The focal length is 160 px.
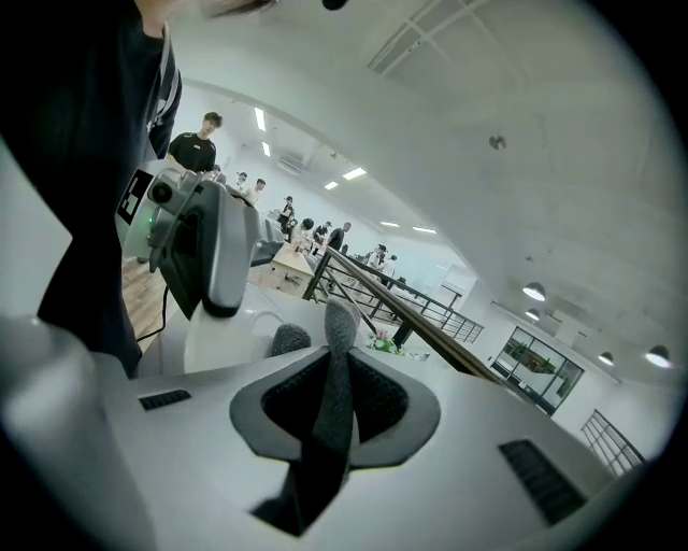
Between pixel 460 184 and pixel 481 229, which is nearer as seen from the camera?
pixel 460 184

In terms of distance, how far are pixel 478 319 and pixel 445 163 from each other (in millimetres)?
5546

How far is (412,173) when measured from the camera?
1.985 m

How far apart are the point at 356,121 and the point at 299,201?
5.177 meters

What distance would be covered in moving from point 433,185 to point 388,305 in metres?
2.237

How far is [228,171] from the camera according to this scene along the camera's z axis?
513.7cm

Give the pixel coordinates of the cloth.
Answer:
(333, 377)

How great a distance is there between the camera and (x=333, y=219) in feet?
21.940

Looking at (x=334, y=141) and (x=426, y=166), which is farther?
(x=426, y=166)

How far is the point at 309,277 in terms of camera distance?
1.516 metres

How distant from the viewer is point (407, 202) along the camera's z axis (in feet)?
7.301

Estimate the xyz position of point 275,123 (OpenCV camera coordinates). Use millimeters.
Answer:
(-1850, -4202, 3526)

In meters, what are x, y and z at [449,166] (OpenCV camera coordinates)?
(1.689, -1.603, 1.982)

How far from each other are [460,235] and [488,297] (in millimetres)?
3643

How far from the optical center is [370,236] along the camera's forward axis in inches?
251.42

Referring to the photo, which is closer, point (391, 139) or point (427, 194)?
point (391, 139)

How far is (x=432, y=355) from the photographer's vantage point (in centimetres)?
403.2

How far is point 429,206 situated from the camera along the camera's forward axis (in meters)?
2.280
